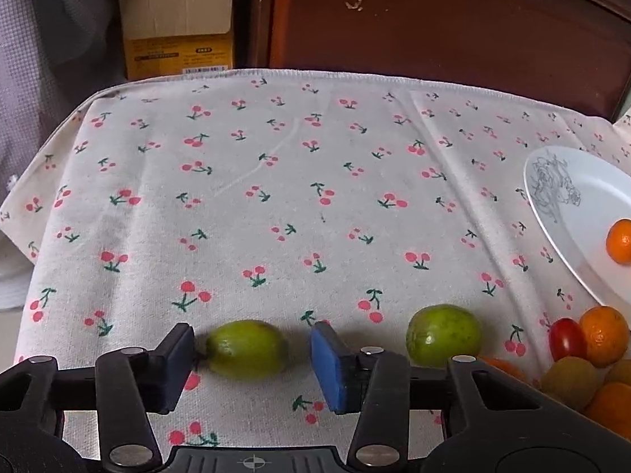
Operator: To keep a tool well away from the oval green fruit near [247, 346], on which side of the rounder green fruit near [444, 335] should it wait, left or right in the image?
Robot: Right.
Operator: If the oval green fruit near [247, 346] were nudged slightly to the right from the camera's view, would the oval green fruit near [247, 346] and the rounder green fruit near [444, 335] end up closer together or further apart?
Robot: Closer together.
